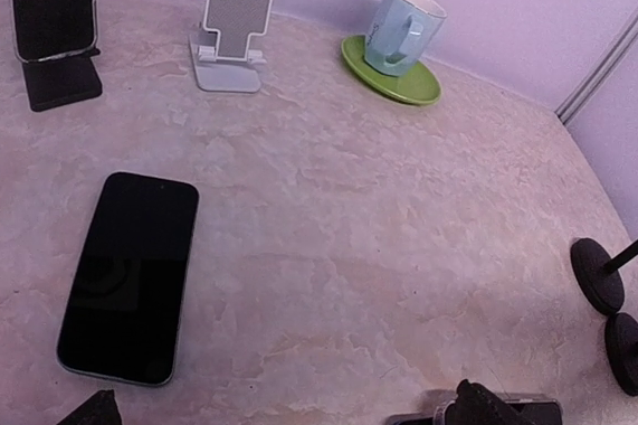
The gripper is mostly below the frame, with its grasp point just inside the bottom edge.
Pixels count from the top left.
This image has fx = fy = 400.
From the hand camera, give the black stand located at <59, 82>'s vertical offset from the gripper centerline. Roughly is fine. Moving 6 cm up aligns it.
would 50 cm of forward travel leave the gripper short of the white stand located at <229, 30> No
What vertical jog, in the tool frame, puts the fingertips in line with the standing phone located at <50, 0>? Roughly is fine. Just 14 cm up.
Alignment to the white stand located at <229, 30>, two components please: lateral and vertical. Roughly is fine. You'd go 5 cm to the left and 10 cm up.
Say whether the arm needs to shift left or right to align with the black stand located at <59, 82>. Looks like left.
Measure the gap from the fingertips to the lone phone located at <131, 274>. Roughly is fine. I'd put it at 17 cm.
Would the black stand located at <59, 82> remain out ahead of the end effector after it moves 10 cm forward? Yes
sideways offset the standing phone located at <50, 0> vs gripper
Roughly is fine. 19 cm to the left or so.
